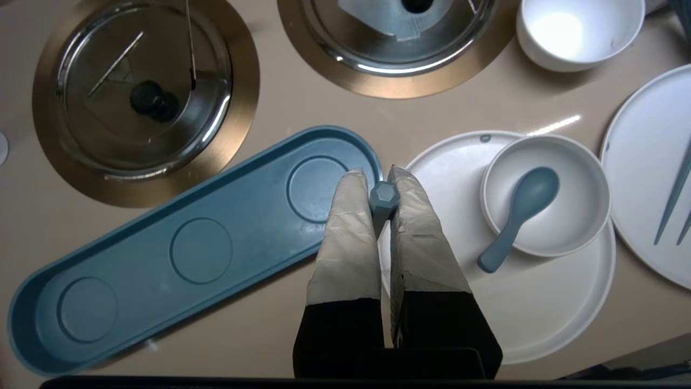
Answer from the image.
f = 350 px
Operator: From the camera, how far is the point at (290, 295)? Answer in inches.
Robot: 15.9 in
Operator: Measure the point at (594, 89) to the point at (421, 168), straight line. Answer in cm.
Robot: 21.3 cm
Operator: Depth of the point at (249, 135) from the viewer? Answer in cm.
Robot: 42.5 cm
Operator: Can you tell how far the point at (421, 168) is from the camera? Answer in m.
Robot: 0.392 m
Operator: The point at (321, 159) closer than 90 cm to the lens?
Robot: Yes
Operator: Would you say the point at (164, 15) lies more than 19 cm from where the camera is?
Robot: Yes
